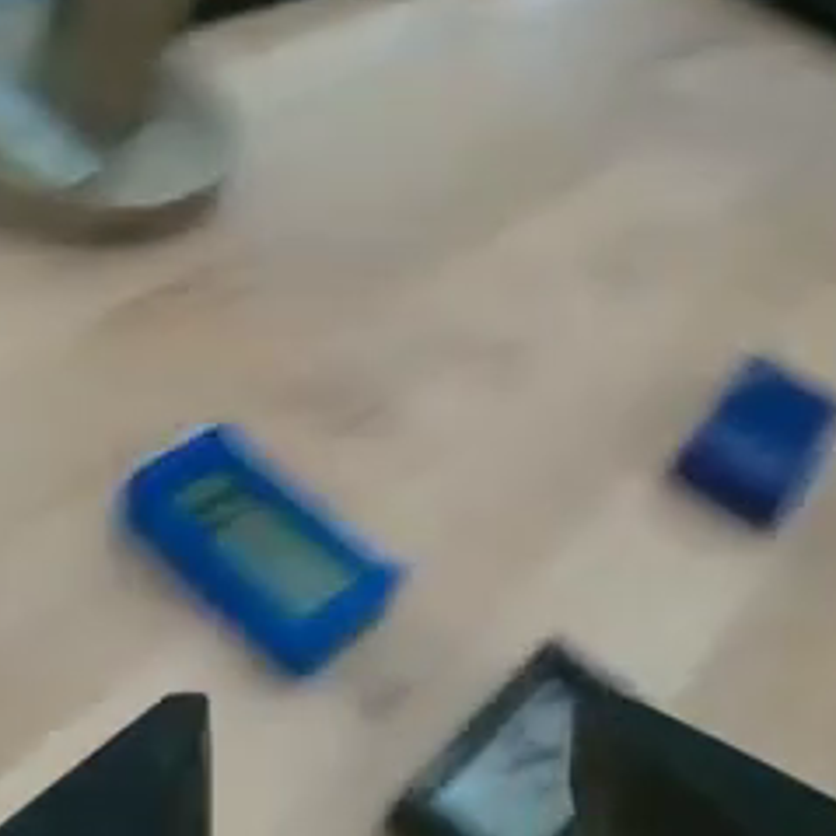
Operator: The blue rectangle located at (x=246, y=536) length? Tell me briefly.
Robot: The length of the blue rectangle located at (x=246, y=536) is about 66 millimeters.
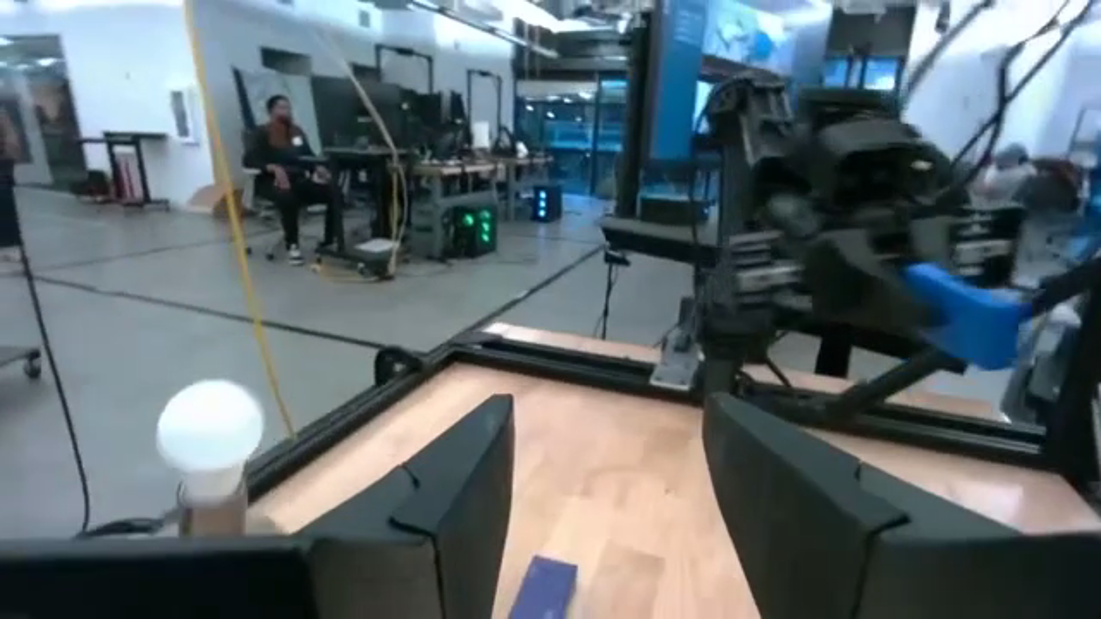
Operator: The bulb length? Tell me briefly.
Robot: The length of the bulb is about 80 millimeters.
